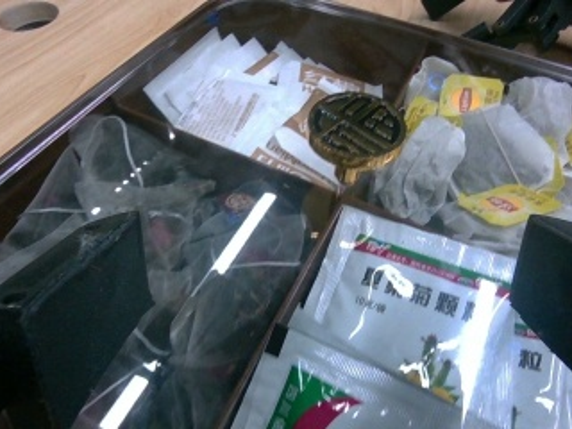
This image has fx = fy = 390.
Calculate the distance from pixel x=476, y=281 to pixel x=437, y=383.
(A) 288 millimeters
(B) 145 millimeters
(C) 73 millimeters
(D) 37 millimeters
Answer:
(D)
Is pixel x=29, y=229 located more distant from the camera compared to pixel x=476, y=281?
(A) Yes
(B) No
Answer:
(A)
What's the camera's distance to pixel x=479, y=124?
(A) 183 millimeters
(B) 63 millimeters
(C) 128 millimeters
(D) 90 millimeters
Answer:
(A)
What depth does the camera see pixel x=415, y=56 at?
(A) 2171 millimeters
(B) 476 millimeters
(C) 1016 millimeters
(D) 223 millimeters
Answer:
(D)
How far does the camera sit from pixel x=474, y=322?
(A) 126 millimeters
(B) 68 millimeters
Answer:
(A)
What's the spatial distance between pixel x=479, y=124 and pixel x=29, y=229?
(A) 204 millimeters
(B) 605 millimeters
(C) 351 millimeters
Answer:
(A)
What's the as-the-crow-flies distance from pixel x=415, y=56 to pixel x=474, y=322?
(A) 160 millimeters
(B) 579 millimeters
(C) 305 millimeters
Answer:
(A)
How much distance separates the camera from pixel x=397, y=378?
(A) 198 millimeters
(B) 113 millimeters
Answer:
(B)
